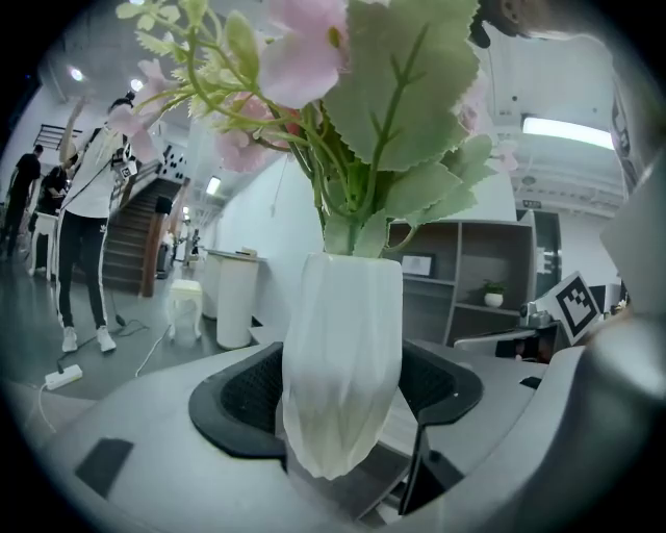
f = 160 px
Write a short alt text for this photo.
Fisheye view of flowers in an indoor workspace.
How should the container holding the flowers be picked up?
Grip its body gently, keeping it upright.
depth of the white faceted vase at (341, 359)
Approximately 0.08 m.
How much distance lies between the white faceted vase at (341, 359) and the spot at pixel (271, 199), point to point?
Approximately 2.02 m.
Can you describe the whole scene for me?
A wide fisheye view shows pink flowers with green leaves in a white vase in the foreground. Behind it is an indoor space with grey shelves holding a small potted plant, and a staircase on the left. A few people are standing on the left side, and there are cables and a power strip on the floor.
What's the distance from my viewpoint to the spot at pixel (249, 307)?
Around 1.20 m.
